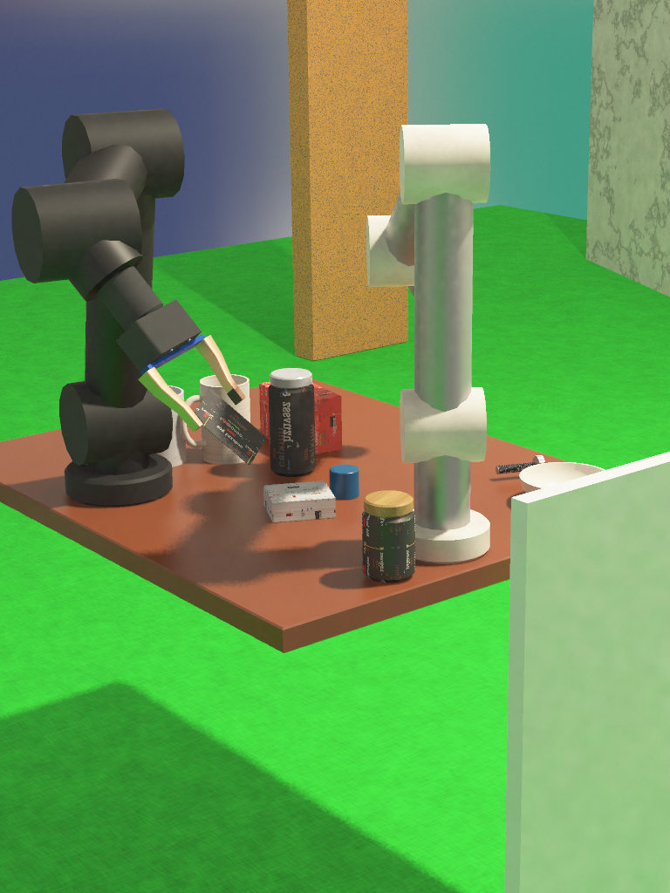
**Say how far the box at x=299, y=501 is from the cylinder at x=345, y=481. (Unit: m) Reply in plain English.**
~0.10 m

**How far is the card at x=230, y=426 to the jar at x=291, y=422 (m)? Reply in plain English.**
~0.36 m

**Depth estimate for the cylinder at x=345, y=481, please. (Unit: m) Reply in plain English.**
The depth is 2.22 m.

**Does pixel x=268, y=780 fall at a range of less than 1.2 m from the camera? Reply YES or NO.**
NO

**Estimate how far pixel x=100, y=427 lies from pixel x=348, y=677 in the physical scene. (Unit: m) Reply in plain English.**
Around 1.15 m.

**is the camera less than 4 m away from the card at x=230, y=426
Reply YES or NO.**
YES

